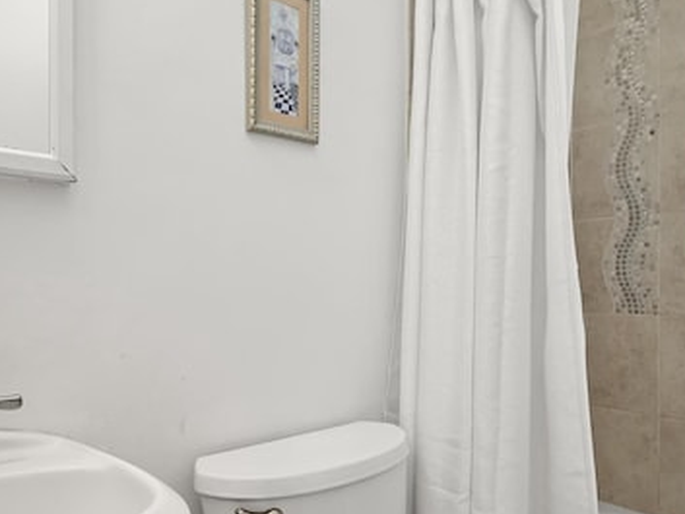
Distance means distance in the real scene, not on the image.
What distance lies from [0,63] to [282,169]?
0.51 meters

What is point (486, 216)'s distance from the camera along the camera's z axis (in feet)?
4.08

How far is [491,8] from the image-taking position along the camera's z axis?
50.1 inches

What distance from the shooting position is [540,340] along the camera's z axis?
4.08ft

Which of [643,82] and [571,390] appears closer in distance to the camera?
[571,390]

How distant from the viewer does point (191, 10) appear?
1.09 m

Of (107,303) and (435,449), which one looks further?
(435,449)

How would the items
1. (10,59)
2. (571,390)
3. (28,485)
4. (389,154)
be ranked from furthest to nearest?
1. (389,154)
2. (571,390)
3. (10,59)
4. (28,485)

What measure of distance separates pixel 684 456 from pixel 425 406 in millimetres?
879

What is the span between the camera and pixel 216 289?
1105 mm

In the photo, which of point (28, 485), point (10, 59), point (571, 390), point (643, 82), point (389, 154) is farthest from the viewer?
point (643, 82)

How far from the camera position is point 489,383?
1.20m

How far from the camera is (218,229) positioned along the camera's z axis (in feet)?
3.65

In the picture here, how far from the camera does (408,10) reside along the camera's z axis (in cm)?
148

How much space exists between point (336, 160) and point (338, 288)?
0.29 meters

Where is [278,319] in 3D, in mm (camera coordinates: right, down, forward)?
(-129, 130, 1196)

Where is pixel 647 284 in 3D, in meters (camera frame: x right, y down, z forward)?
(0.92, 0.08, 1.71)

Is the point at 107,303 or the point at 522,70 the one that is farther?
the point at 522,70

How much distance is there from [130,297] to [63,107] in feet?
1.03

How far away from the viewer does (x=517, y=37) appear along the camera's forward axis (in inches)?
49.4

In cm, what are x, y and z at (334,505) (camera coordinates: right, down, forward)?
(-1, 43, 99)

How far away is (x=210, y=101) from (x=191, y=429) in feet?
1.99

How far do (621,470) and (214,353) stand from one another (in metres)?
1.36
